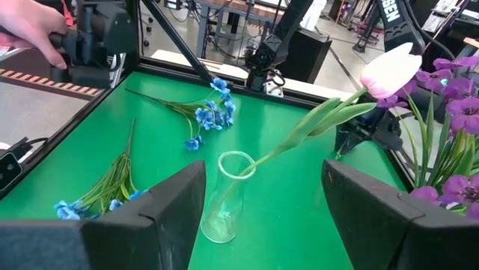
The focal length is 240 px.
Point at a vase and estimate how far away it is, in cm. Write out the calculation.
Position in the image: (223, 209)
Edges: (212, 192), (243, 201)
Apparent size = sqrt((243 - 212)^2 + (201 - 192)^2) = 32 px
Physical size ≈ 4.3 cm
Distance from the camera = focal length * physical size / apparent size = 240 * 4.3 / 32 = 32.2 cm
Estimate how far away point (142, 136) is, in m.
0.50
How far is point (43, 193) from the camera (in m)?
0.36
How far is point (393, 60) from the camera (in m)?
0.20
